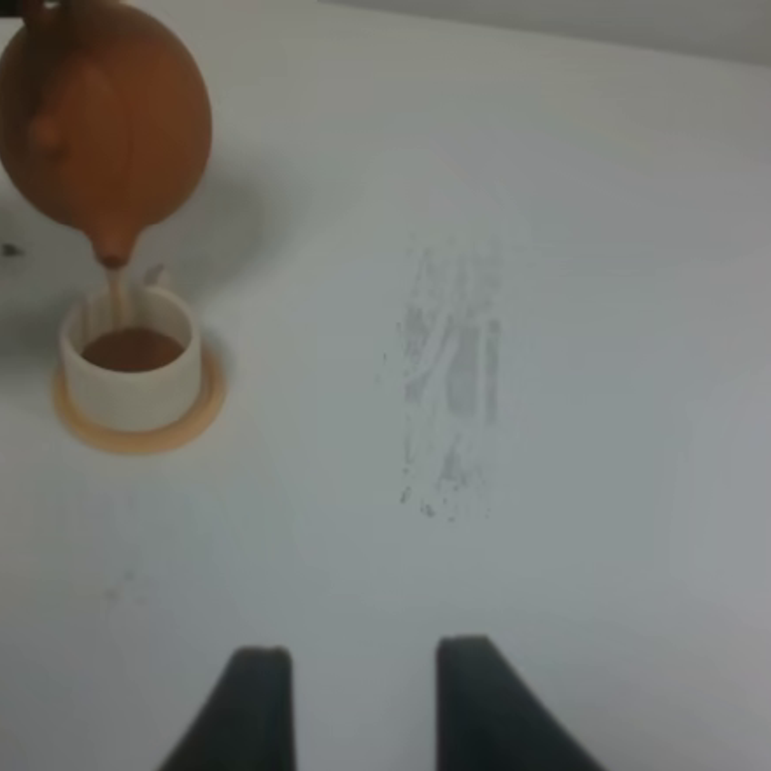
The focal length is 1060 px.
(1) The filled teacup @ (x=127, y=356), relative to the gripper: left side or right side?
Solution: left
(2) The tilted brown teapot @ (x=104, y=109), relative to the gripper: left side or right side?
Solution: left
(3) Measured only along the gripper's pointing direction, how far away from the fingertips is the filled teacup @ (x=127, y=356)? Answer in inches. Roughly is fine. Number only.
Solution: 13
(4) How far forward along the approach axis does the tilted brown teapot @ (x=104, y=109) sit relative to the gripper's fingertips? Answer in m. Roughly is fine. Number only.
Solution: 0.27
